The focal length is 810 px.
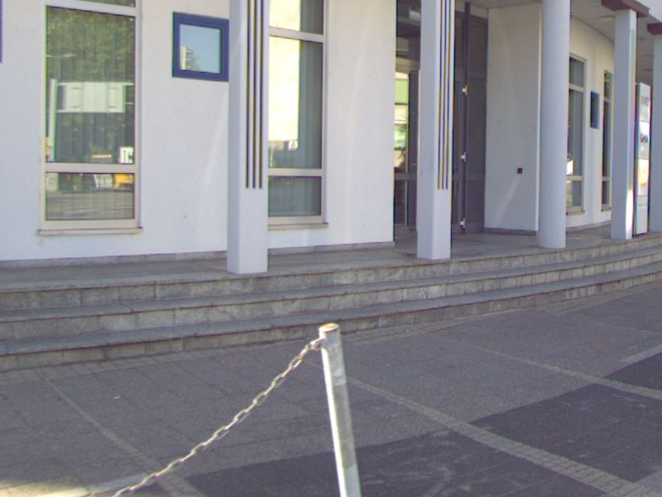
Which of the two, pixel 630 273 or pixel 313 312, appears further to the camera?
pixel 630 273

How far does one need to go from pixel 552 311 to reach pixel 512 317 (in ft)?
1.84

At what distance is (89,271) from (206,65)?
8.34ft

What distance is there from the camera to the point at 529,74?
41.8 feet

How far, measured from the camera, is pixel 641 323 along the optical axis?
804 cm

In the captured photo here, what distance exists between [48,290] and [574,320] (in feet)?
16.2

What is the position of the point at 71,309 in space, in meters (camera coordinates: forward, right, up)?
(6.44, -1.97, -0.44)

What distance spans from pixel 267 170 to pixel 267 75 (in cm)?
179

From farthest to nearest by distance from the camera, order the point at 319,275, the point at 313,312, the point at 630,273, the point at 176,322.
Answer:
the point at 630,273 → the point at 319,275 → the point at 313,312 → the point at 176,322

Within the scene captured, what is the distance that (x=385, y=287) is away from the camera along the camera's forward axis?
26.3 ft

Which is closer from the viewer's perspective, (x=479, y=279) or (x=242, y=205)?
(x=242, y=205)

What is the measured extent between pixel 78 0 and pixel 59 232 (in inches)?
85.9

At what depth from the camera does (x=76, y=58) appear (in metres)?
8.17

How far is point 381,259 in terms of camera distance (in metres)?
8.45

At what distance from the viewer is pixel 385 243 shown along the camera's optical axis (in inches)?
404

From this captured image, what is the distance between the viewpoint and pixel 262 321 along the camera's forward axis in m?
6.95

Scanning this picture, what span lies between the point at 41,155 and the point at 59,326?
2313 mm

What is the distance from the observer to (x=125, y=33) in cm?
835

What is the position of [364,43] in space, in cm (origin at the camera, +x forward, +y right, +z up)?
(987, 42, 243)

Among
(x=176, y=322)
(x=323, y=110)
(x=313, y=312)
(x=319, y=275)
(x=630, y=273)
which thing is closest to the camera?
(x=176, y=322)

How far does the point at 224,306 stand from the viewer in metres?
7.08

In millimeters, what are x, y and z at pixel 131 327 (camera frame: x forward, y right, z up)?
(6613, -1560, -591)

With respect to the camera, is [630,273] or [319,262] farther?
[630,273]
